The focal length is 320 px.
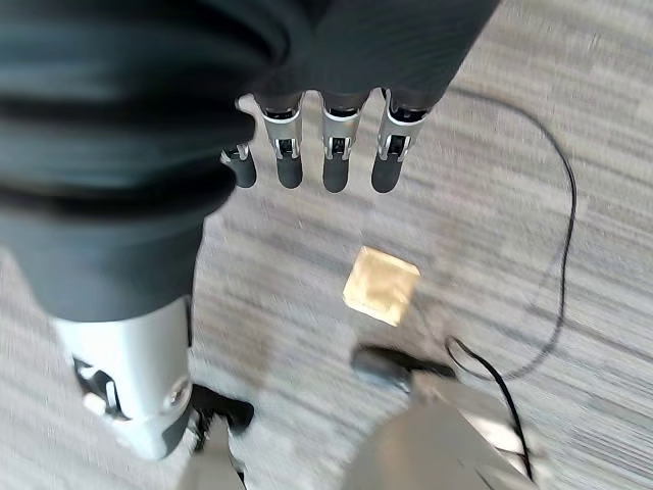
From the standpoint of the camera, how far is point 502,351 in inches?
21.92

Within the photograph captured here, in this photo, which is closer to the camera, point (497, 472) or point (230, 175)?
point (230, 175)

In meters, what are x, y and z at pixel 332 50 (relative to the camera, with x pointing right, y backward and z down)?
(0.004, -0.070, -0.046)

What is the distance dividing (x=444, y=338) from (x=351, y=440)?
258 millimetres

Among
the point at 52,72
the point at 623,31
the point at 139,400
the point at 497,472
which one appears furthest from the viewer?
the point at 623,31

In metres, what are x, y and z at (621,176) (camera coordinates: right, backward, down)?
(0.520, -0.530, -0.141)

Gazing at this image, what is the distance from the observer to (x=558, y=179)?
0.545 m

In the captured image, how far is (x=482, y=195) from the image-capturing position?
1.831ft

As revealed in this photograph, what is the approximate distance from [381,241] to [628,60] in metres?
0.503

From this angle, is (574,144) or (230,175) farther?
(574,144)

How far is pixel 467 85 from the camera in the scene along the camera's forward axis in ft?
1.820

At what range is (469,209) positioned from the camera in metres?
0.560

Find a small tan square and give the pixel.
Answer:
(380, 287)

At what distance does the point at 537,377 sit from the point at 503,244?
9.25 inches

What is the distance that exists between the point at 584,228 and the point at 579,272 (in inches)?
2.94

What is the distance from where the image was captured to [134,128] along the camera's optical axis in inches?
1.98

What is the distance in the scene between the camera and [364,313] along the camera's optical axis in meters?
0.584

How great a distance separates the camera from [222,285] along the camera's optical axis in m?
0.616
